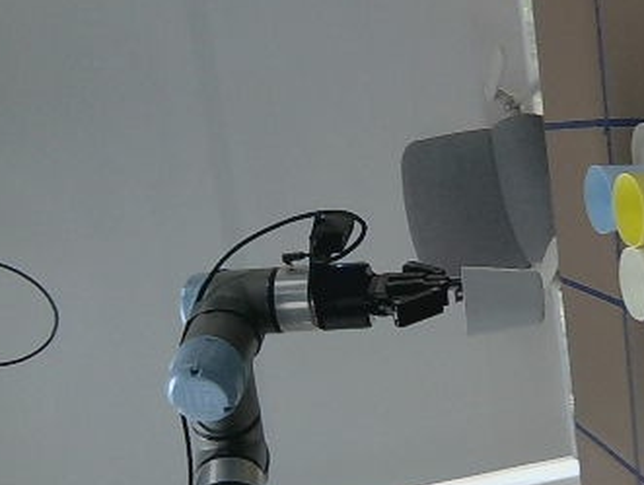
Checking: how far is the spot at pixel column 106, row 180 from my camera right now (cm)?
239 centimeters
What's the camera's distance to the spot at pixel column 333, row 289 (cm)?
98 centimeters
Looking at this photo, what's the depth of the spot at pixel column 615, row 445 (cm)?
125 centimeters
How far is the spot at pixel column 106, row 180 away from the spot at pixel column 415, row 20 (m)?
0.91 meters
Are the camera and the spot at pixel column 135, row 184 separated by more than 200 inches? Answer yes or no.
No
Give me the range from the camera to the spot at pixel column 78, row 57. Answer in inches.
93 inches
